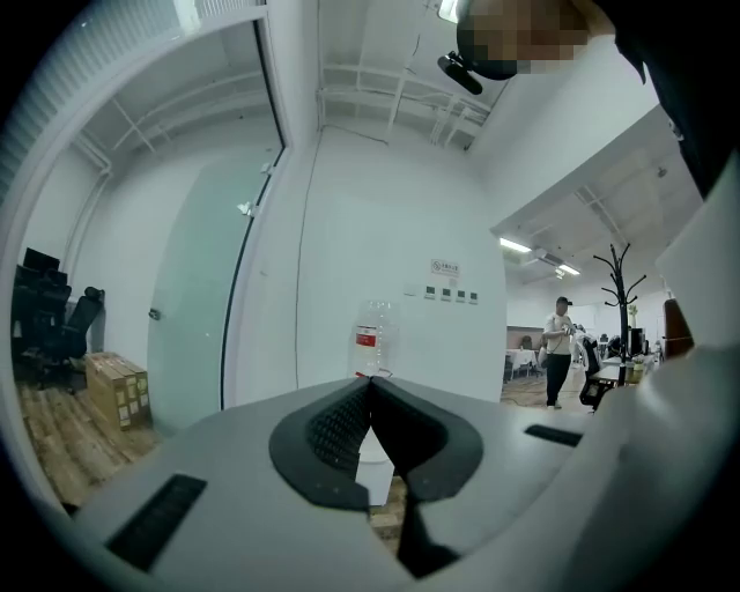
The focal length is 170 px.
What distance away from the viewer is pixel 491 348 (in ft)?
4.007

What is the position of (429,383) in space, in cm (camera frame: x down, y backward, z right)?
(61.8, -110.0, 42.4)

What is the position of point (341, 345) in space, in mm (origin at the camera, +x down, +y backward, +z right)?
(319, -1066, -169)

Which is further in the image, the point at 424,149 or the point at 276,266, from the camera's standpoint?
the point at 424,149

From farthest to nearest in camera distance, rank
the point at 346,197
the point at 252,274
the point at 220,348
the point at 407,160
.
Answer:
the point at 407,160 > the point at 346,197 > the point at 252,274 > the point at 220,348

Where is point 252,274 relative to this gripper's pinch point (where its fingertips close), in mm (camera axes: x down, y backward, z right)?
(-168, -783, -674)

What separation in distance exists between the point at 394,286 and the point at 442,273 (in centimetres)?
40.2

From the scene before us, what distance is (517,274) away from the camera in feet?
12.548

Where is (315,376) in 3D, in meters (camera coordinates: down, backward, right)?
(0.512, -1.005, -0.333)

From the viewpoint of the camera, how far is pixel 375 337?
857 mm

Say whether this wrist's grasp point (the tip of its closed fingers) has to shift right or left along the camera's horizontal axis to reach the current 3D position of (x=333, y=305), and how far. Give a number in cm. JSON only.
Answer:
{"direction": "left", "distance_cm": 23.3}

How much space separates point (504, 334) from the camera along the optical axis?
126.4cm

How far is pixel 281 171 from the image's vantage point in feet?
3.256

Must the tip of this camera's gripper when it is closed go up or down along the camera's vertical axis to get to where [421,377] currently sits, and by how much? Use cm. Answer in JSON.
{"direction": "down", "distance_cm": 51.5}

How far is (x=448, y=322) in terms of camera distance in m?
1.201

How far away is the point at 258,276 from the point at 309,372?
0.670 m

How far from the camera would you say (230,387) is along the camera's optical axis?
706 mm

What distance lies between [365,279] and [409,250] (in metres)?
0.408

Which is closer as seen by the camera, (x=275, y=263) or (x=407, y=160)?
(x=275, y=263)

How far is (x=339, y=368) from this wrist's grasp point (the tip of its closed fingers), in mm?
1031

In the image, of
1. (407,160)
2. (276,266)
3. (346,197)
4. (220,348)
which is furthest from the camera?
(407,160)

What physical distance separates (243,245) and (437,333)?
53.23 inches

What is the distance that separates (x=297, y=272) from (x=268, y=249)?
9.77 inches

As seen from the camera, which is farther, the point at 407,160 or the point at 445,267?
the point at 407,160

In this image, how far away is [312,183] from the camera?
4.108ft

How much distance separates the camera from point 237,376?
77.7cm

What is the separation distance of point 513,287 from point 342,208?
4.854m
